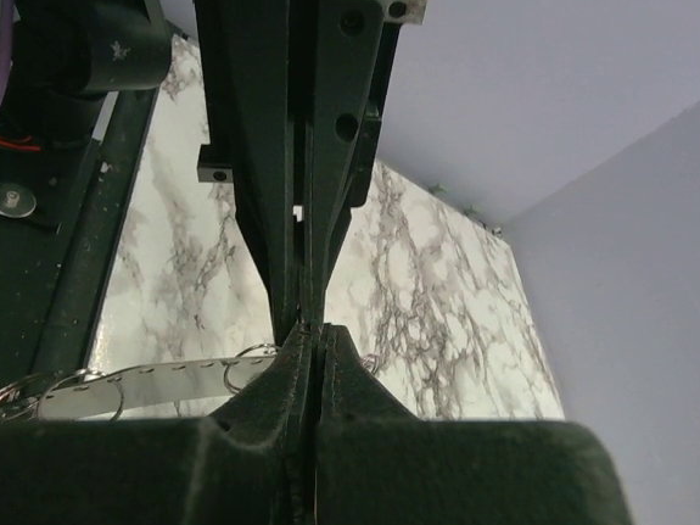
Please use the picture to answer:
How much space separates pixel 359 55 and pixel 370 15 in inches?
0.47

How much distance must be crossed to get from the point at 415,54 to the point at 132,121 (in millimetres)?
407

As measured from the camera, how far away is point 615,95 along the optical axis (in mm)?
766

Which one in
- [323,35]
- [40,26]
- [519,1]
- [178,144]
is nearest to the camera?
[323,35]

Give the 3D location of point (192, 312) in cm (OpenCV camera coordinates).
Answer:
(-13.3, 4.2, 40.1)

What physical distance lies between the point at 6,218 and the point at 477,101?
65.3 centimetres

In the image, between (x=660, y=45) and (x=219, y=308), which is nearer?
(x=219, y=308)

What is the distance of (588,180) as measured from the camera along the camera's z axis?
89.1 cm

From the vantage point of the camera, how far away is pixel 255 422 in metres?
0.074

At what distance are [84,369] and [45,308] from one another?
51mm

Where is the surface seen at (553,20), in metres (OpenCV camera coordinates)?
(0.279, -0.332, 0.658)

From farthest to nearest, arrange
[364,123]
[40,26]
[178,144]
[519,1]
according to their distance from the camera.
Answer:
[519,1] → [178,144] → [40,26] → [364,123]

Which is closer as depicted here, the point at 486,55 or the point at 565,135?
the point at 486,55

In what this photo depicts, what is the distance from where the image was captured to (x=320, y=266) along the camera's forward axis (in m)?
0.167

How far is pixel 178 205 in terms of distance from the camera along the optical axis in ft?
1.466

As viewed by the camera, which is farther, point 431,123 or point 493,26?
point 431,123

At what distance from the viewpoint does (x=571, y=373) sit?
79.5 cm

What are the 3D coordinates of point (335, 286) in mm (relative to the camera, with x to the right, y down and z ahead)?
(-17, 28, 541)

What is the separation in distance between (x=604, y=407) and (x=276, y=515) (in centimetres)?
81.7

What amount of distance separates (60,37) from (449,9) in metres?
0.504

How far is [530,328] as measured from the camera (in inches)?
33.04

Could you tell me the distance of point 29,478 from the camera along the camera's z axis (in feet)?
0.099

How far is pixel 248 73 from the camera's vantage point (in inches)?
5.99
